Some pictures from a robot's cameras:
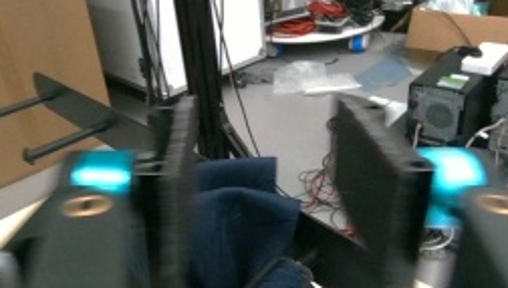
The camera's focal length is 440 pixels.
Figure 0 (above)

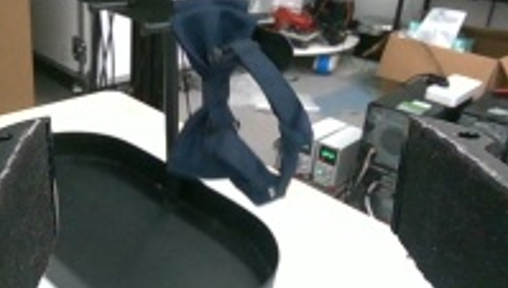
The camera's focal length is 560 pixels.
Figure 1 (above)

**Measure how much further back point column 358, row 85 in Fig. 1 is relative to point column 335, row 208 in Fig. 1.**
About 7.9 feet.

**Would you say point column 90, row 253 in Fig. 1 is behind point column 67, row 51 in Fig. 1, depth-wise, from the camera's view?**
No.

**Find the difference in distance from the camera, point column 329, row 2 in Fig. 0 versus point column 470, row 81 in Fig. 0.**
It's 4.6 feet deeper.

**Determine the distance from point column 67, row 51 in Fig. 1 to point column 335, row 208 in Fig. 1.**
Roughly 6.8 feet.

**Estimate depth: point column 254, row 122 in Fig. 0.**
About 6.8 feet from the camera.

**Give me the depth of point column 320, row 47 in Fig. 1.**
I'd estimate 10.0 feet.

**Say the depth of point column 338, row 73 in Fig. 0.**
It's roughly 8.0 feet from the lens.

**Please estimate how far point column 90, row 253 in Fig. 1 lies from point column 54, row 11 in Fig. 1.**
Roughly 7.1 feet in a straight line.

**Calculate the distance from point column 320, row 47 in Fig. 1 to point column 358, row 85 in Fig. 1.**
Close to 1.0 feet.

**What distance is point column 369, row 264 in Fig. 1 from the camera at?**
About 1.5 feet.

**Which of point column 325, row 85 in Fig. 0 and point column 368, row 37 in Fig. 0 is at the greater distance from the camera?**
Probably point column 368, row 37 in Fig. 0.

